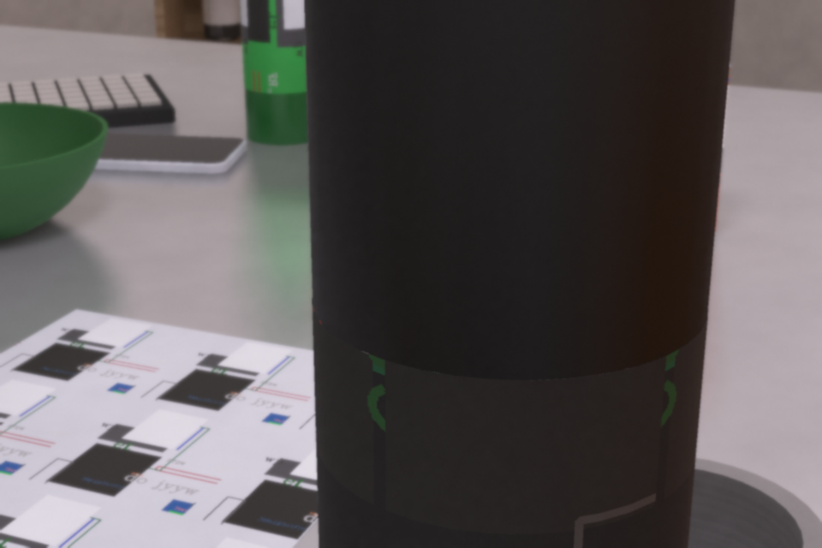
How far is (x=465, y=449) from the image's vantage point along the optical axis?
0.860 ft

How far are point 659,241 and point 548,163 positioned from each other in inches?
1.19

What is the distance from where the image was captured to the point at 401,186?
0.25 metres

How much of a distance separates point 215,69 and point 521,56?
1.05 meters

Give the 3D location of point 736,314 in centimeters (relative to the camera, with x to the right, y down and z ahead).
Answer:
(17.0, 2.1, 69.0)

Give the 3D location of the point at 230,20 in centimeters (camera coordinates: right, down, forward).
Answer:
(-34.2, -48.2, 250.3)

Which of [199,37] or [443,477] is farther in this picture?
[199,37]

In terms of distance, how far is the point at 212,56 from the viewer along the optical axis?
1313 millimetres

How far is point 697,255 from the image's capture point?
26.6cm

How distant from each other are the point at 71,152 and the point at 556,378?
22.31 inches

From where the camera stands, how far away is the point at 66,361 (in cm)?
63.3

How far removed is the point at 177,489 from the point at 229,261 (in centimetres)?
26.0

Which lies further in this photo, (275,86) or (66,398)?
(275,86)

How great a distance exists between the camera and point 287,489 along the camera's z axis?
521mm

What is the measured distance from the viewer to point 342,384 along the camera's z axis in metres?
0.28

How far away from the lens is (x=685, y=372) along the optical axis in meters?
0.27
